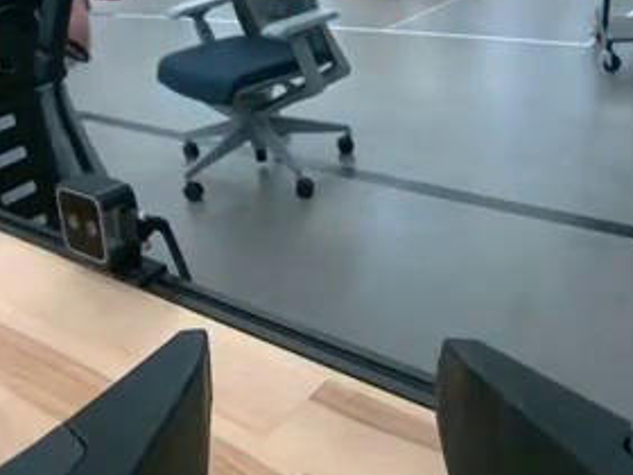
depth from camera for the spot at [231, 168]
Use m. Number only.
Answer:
2.68
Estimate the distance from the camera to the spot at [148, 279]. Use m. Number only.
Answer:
0.44
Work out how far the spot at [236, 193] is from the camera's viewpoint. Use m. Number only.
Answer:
2.49
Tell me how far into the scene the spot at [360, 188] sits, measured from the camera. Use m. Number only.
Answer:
2.45
